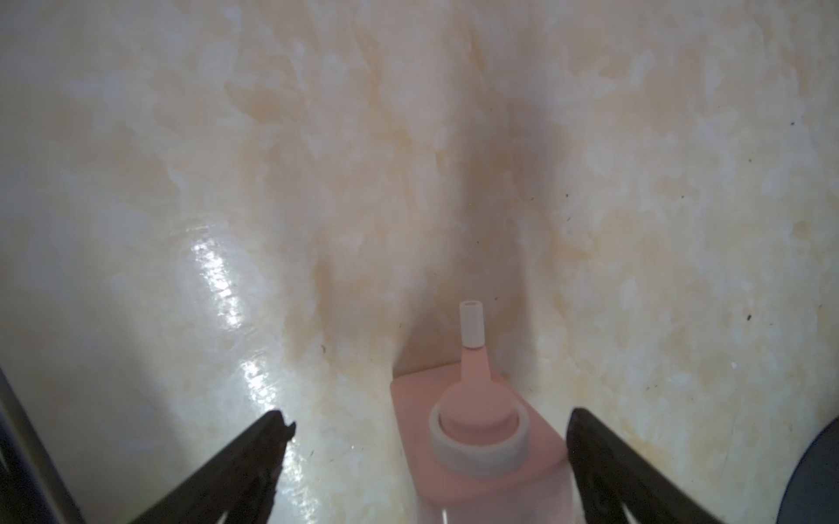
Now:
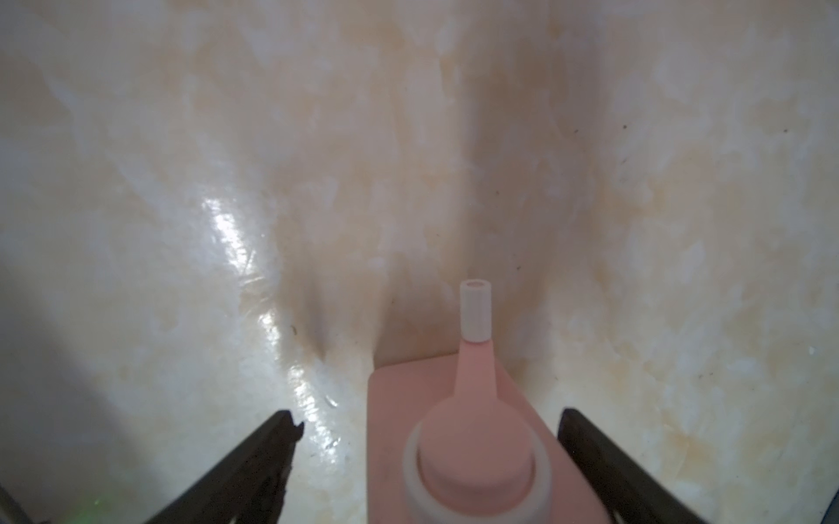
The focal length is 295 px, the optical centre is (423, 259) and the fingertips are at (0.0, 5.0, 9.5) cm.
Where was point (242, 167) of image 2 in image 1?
[294, 225]
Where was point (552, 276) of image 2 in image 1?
[522, 305]
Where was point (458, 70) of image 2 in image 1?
[448, 158]
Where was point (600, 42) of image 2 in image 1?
[545, 139]
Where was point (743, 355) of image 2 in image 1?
[679, 369]
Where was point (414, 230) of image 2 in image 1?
[417, 271]
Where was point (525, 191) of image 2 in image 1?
[498, 241]
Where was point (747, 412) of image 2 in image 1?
[690, 420]
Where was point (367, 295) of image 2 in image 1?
[381, 321]
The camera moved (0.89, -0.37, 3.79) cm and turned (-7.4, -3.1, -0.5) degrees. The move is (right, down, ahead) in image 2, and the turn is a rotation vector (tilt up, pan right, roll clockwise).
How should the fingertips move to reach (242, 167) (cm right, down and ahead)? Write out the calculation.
Match in image 1: (294, 225)
Lens distortion: small
With the camera's turn undone = (294, 225) rotated by (7.4, 3.1, 0.5) degrees = (310, 186)
Disparity in x = 310 - 242 = 68 px
Pixels from centre = 310 - 423 = -113 px
Depth = (focal length × move right - pixels from centre × move ahead) / disparity = (295 × 0.89 - (-113) × 3.79) / 68 = (262.55 - (-428.27)) / 68 = 690.82 / 68 = 10.2 cm
Right of the camera ≈ -6.3 cm
Down from the camera ≈ -3.0 cm
Offset = (right, down, depth) - fingertips = (-6.3, -3.0, 10.2) - (0.0, 5.0, 9.5) = (-6.3, -8.0, 0.7) cm
Between the fingers? no
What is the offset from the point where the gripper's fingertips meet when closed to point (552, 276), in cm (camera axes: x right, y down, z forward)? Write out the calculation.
Match in image 1: (522, 305)
Lens distortion: small
With the camera's turn undone = (522, 305) rotated by (7.4, 3.1, 0.5) degrees = (539, 268)
Disparity in x = 539 - 552 = -13 px
Pixels from centre = 539 - 423 = 116 px
Depth = (focal length × move right - pixels from centre × move ahead) / disparity = (295 × 0.89 - 116 × 3.79) / (-13) = (262.55 - 439.64) / (-13) = -177.09 / (-13) = 13.6 cm
Right of the camera = (x - centre x) × depth / focal length = (552 - 423) × 13.6 / 295 = 5.9 cm
Down from the camera = (y - centre y) × depth / focal length = (276 - 259) × 13.6 / 295 = 0.8 cm
Offset = (right, down, depth) - fingertips = (5.9, 0.8, 13.6) - (0.0, 5.0, 9.5) = (5.9, -4.2, 4.1) cm
Between the fingers? no
